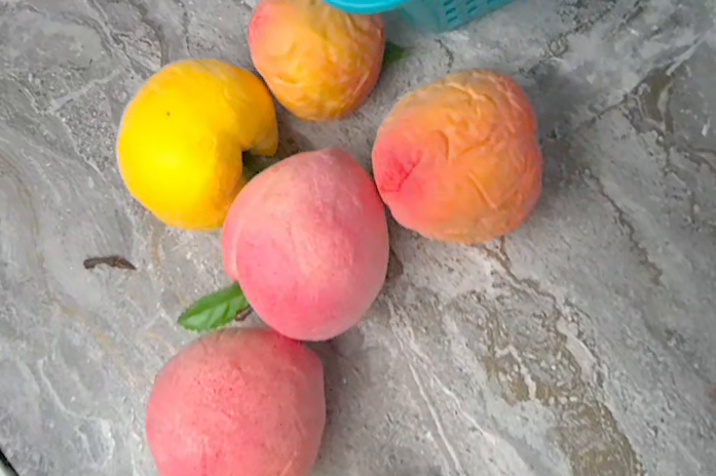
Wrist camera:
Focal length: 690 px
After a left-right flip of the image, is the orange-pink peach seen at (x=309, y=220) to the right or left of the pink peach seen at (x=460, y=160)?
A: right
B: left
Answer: A
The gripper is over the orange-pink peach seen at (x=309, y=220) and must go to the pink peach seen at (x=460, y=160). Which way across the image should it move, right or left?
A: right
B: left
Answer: A
